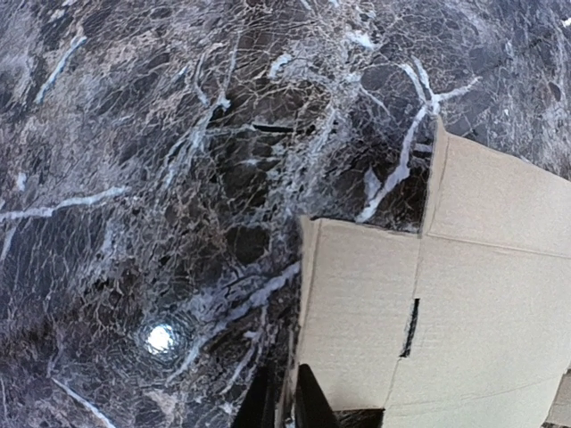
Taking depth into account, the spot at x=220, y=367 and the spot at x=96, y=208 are 8.8 centimeters apart.
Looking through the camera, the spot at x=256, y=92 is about 12.6 centimeters away.
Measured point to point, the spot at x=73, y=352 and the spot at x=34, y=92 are 13.1 centimeters apart.
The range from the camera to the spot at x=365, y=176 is 13.0 centimeters.
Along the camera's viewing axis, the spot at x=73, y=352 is 11.3 centimeters out.
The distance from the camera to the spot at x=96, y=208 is 11.7 centimeters.
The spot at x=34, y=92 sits 11.4 centimeters from the camera.
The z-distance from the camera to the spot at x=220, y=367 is 12.1 centimeters.
